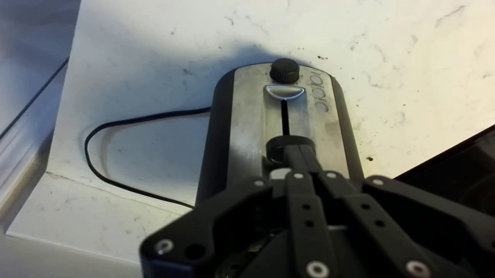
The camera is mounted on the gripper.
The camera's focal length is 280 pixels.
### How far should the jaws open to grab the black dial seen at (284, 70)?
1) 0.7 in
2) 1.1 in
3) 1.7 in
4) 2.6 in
2) 1.1 in

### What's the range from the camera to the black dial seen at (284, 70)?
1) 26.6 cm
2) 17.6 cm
1) 26.6 cm

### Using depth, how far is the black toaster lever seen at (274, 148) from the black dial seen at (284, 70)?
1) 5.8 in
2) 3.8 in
2) 3.8 in

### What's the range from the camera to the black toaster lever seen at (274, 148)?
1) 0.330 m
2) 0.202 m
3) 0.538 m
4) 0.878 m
2) 0.202 m

